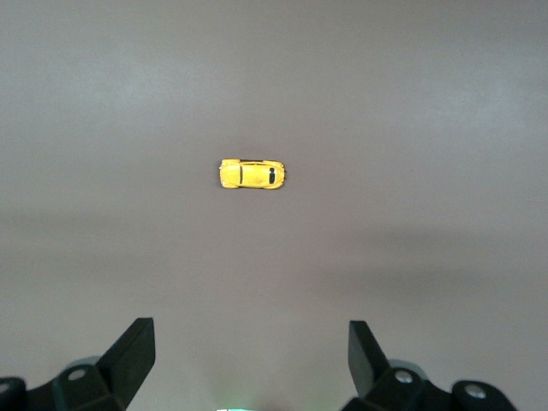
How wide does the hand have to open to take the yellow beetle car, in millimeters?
approx. 44 mm
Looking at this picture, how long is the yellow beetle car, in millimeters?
approx. 107 mm
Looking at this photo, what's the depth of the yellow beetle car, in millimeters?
approx. 526 mm
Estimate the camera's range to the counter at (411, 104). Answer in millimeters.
approx. 533 mm
